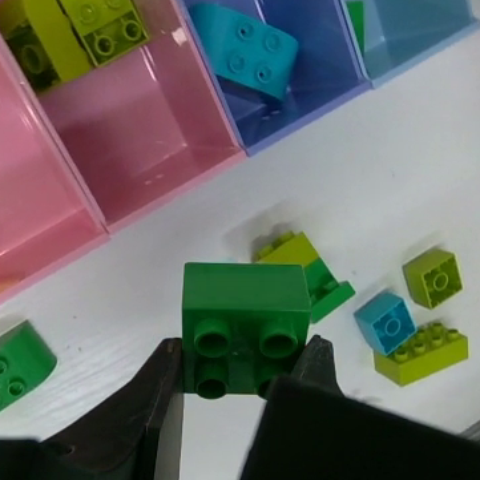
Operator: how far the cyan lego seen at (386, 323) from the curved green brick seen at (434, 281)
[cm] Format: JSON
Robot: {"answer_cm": 4.8}
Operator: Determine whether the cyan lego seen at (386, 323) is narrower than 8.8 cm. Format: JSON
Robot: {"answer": true}
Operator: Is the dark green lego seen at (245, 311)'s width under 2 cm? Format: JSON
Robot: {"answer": false}
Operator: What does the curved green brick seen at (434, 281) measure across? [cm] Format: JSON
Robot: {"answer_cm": 3.9}
